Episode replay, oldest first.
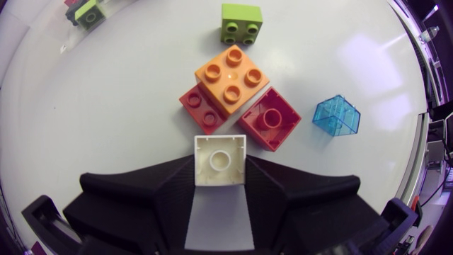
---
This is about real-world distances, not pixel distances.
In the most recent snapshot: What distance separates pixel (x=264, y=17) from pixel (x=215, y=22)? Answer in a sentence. That's roughly 5.3 centimetres.
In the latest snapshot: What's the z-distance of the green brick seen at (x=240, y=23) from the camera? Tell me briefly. Maybe 10.8 centimetres.
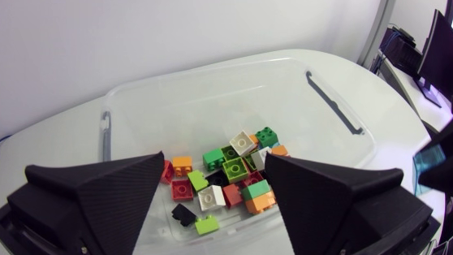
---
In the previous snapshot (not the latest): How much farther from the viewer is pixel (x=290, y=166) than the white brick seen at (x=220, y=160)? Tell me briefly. 2.2 centimetres farther.
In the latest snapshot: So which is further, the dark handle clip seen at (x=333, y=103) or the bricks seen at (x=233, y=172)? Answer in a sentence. The bricks are deeper.
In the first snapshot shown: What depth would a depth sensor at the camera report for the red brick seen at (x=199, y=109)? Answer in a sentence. The camera is 10.3 centimetres from the red brick seen at (x=199, y=109).
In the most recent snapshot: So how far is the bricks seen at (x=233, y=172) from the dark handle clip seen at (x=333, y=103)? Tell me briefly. Roughly 17.6 centimetres in a straight line.
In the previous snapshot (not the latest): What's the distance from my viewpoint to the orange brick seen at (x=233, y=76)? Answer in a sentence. It's about 8.7 centimetres away.
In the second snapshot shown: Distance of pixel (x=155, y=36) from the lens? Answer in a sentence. The depth is 39.2 centimetres.
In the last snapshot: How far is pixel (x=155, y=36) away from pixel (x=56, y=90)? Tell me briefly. Somewhere around 31.5 centimetres.
